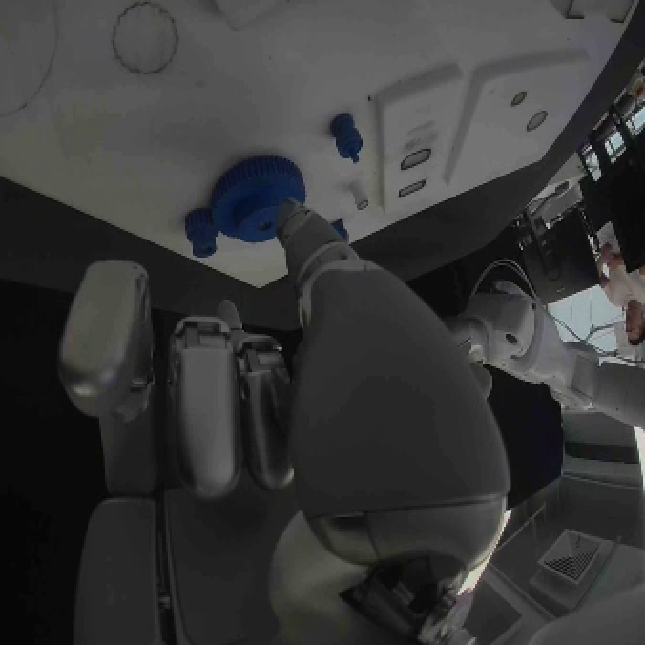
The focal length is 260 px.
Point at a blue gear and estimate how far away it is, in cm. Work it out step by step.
Position in the image: (249, 195)
Edges: (225, 231), (288, 160)
Span in pixels = sqrt((288 - 225)^2 + (231 - 160)^2) = 95 px
Actual span: about 5.1 cm
Depth = focal length * actual span / span in pixels = 260 * 5.1 / 95 = 14.0 cm
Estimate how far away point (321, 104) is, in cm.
11.0
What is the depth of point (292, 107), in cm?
10.8
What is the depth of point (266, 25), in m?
0.069
